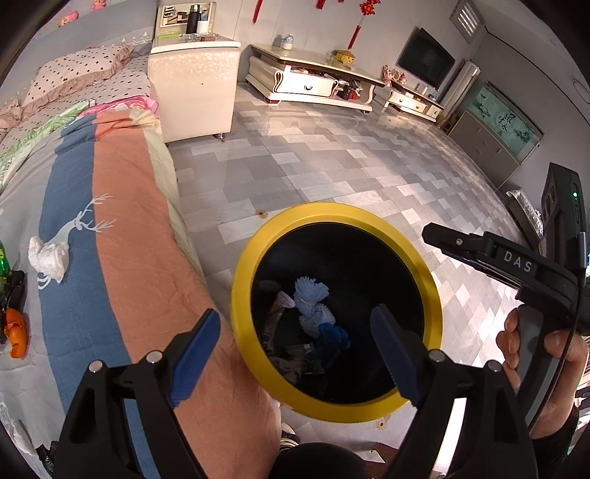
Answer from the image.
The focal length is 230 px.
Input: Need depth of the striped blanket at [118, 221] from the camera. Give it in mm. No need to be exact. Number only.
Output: 230
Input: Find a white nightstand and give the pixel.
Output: [192, 85]
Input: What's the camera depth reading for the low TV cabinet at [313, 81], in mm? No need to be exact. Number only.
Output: 1545
